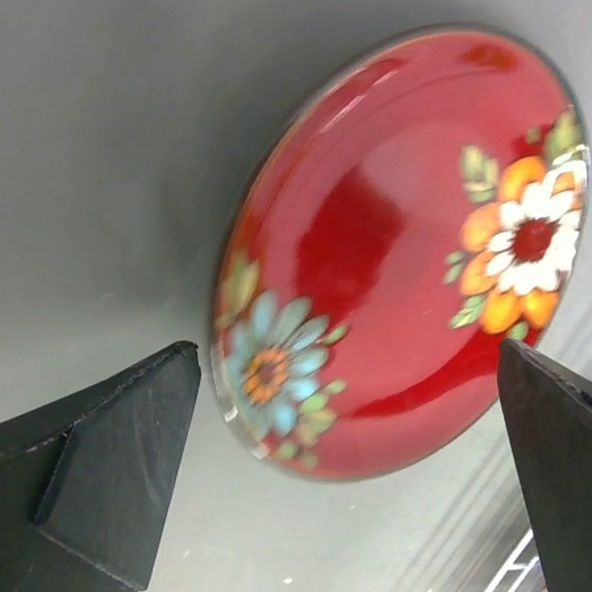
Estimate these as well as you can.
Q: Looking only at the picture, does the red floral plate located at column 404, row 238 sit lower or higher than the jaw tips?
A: Higher
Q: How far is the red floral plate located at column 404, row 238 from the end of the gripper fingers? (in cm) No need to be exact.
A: Roughly 5 cm
